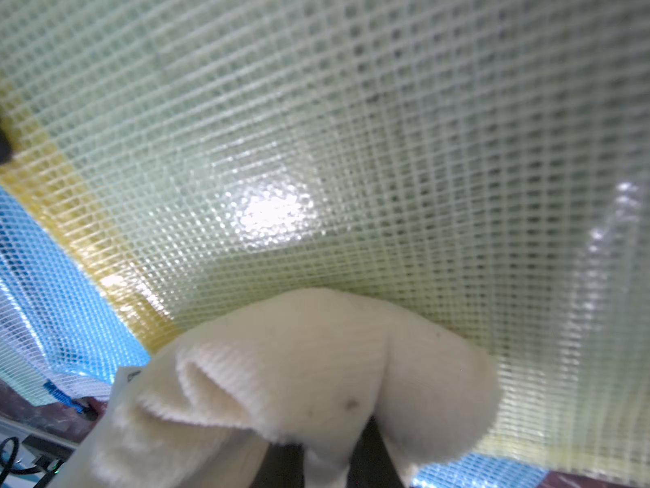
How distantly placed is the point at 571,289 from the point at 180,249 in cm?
11.1

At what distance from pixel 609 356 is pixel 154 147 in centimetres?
13.0

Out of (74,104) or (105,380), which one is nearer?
(74,104)

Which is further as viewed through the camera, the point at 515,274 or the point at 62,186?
the point at 62,186

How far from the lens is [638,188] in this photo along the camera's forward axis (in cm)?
5.1

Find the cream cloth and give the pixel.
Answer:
(299, 359)

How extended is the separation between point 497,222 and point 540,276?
0.058 feet

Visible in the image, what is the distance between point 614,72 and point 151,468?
13.8 cm

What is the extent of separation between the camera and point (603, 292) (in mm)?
62

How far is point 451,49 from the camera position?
49 mm

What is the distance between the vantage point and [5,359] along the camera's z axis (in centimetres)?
21.3

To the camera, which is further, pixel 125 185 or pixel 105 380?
pixel 105 380

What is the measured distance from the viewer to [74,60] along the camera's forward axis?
69mm

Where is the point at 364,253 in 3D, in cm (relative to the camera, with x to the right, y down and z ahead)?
(1.1, 0.2, 7.5)

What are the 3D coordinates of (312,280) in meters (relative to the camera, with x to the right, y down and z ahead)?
(-0.004, 0.011, 0.085)

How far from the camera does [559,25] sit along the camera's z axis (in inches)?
1.76

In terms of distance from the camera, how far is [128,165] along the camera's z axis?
0.08 metres

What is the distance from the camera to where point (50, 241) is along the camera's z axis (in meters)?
0.11
